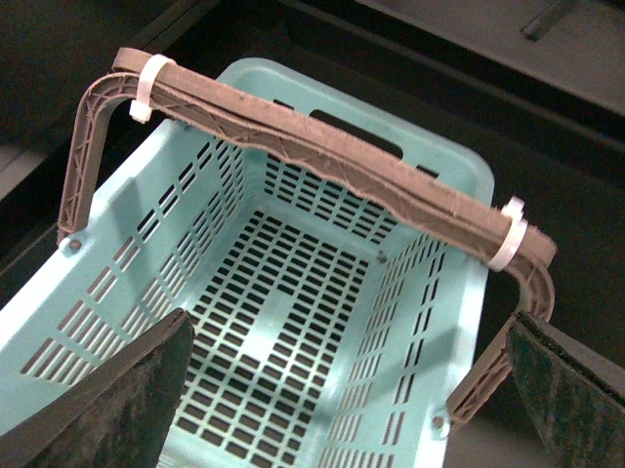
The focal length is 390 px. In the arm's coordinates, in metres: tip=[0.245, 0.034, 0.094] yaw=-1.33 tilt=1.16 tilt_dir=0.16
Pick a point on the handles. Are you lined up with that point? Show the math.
Handles: at (323, 162)
Spot straight below the gripper: (246, 465)
Error right in the image ≈ 0.007 m
Error up in the image ≈ 0.116 m
Image right, in the arm's axes = (cos(yaw), sin(yaw)) = (cos(-1.33), sin(-1.33)) = (0.238, -0.971)
Image up, in the arm's axes = (-sin(yaw), cos(yaw)) = (0.971, 0.238)
Move = error right × image right + error up × image up = 0.007 × (0.238, -0.971) + 0.116 × (0.971, 0.238) = (0.114, 0.021) m
New position = tip + move = (0.245, 0.034) + (0.114, 0.021) = (0.359, 0.055) m
Length of the move = √(0.114² + 0.021²) = 0.116 m
Lined up (within 0.02 m)? 0.116 ≥ 0.02, so no
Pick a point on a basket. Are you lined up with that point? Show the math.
Basket: at (431, 293)
Spot straight below the gripper: (246, 465)
Error right in the image ≈ 0.139 m
Error up in the image ≈ 0.125 m
Image right, in the arm's axes = (cos(yaw), sin(yaw)) = (cos(-1.33), sin(-1.33)) = (0.238, -0.971)
Image up, in the arm's axes = (-sin(yaw), cos(yaw)) = (0.971, 0.238)
Move = error right × image right + error up × image up = 0.139 × (0.238, -0.971) + 0.125 × (0.971, 0.238) = (0.154, -0.105) m
New position = tip + move = (0.245, 0.034) + (0.154, -0.105) = (0.399, -0.071) m
Length of the move = √(0.154² + (-0.105)²) = 0.186 m
Lined up (within 0.02 m)? 0.186 ≥ 0.02, so no
